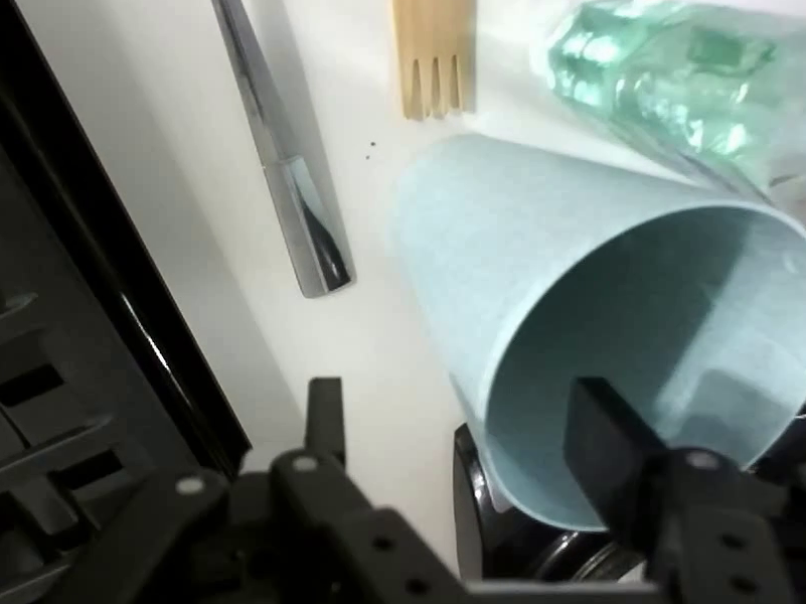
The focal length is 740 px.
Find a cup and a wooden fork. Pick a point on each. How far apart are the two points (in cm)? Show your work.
Cup: at (471, 230), depth ≈ 20.5 cm
Wooden fork: at (436, 41), depth ≈ 24.7 cm
Gap in the image plane ≈ 6.9 cm
Depth gap = 24.7 − 20.5 = 4.2 cm
Straight-line distance = √(gap in the image plane² + depth gap²) = √(6.9² + 4.2²) = 8.1 cm
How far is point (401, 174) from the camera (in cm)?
26.8
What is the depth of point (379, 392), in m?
0.313
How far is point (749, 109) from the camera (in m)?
0.183
